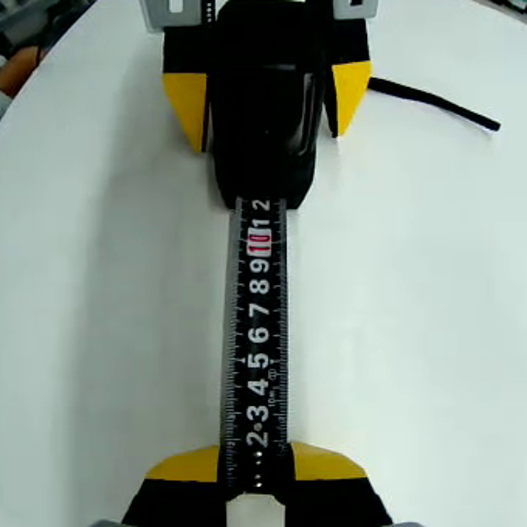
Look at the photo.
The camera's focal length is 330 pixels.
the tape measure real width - 2.3 centimeters
